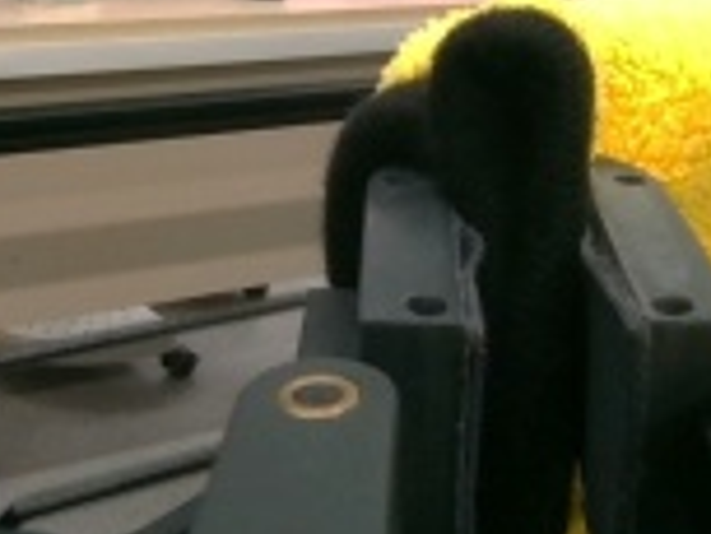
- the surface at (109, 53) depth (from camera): 125.6 cm
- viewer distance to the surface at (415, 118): 9.9 cm
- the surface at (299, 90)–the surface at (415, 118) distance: 102.1 cm
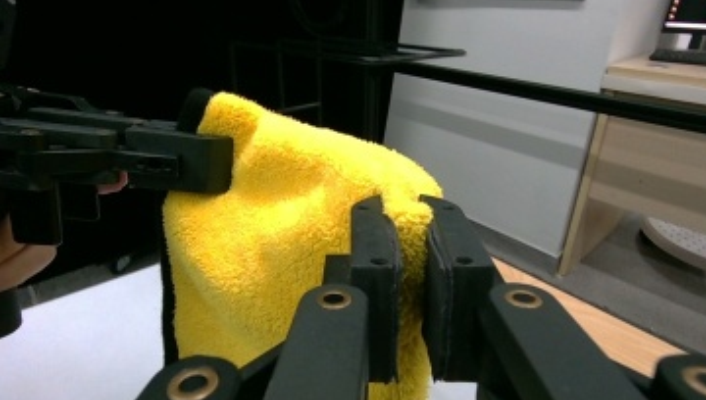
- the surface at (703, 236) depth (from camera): 154.2 cm
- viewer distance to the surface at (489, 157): 158.4 cm
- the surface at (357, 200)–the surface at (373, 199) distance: 0.8 cm
